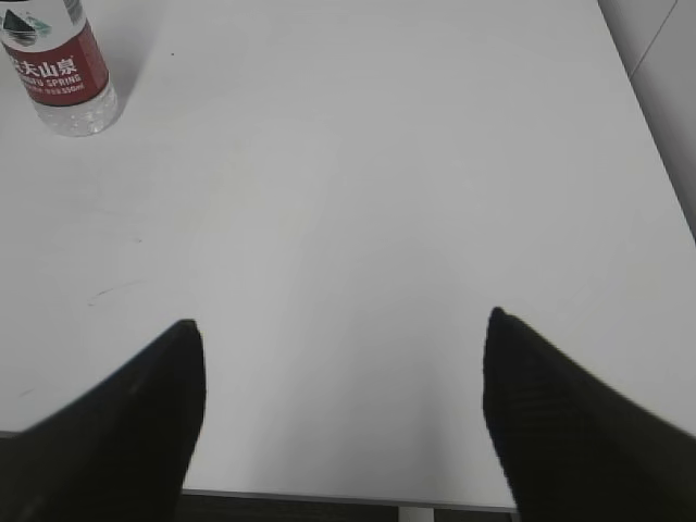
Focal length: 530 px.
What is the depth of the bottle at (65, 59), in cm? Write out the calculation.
True span ≈ 6.2 cm
Edge pixels: (20, 78), (98, 47)
Apparent span = √((98 - 20)² + (78 - 47)²) = 84 px
Distance from the camera = focal length × true span / apparent span = 530 × 6.2 / 84 = 39.1 cm
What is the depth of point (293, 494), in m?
0.292
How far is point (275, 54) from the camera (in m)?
0.506
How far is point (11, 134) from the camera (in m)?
0.423
